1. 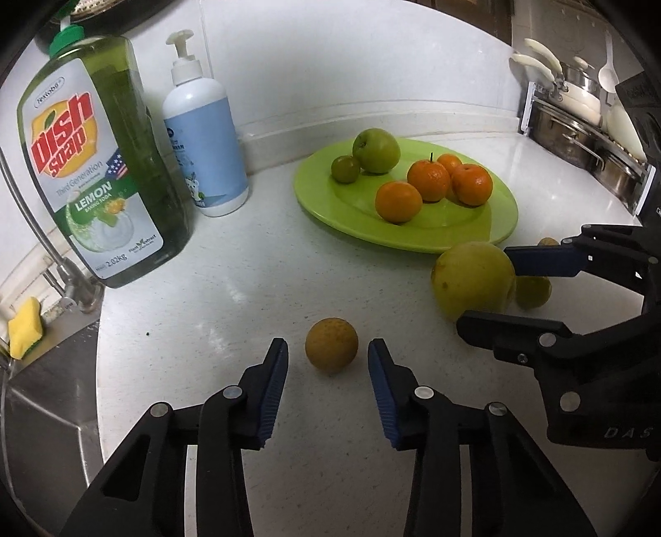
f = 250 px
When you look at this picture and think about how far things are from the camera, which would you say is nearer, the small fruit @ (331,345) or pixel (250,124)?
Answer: The small fruit @ (331,345)
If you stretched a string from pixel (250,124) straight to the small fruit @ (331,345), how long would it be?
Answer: 11.0 inches
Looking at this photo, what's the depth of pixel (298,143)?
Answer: 11.4 inches
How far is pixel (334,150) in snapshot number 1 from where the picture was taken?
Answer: 10.5 inches
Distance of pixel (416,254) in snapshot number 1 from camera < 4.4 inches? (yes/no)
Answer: No
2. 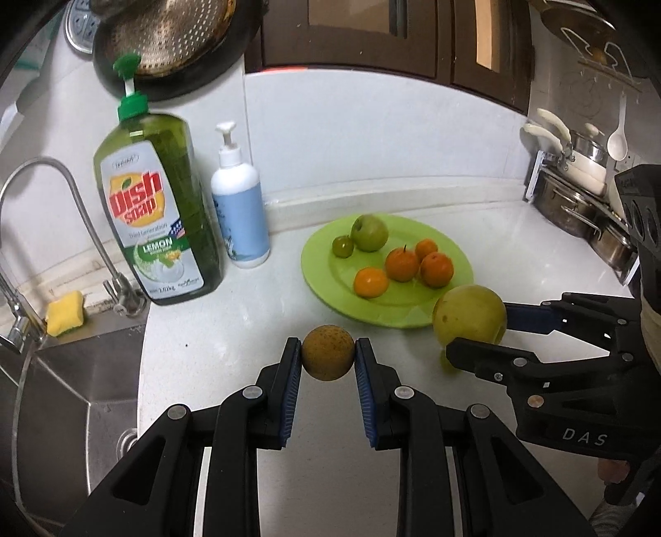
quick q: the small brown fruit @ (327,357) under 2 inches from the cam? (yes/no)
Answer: No
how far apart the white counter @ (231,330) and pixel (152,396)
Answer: 4.6 inches
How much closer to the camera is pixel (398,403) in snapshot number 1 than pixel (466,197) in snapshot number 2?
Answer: 16.3 inches
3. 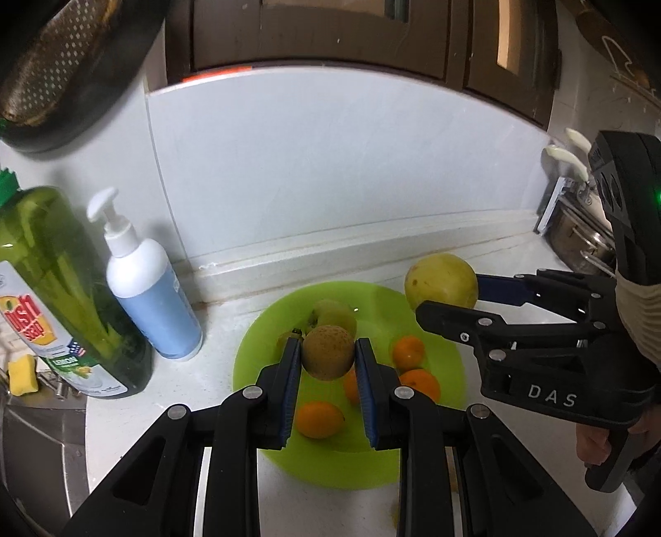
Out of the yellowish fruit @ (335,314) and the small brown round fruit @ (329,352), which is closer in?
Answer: The small brown round fruit
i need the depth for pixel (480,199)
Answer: 14.3 inches
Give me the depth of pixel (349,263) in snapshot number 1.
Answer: 7.0 inches
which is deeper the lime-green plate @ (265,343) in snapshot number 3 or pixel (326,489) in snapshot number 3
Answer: The lime-green plate @ (265,343) in snapshot number 3
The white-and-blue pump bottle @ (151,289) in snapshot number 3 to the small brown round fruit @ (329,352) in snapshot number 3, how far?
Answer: 5.9 inches
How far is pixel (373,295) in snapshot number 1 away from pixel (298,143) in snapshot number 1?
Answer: 9.3 inches
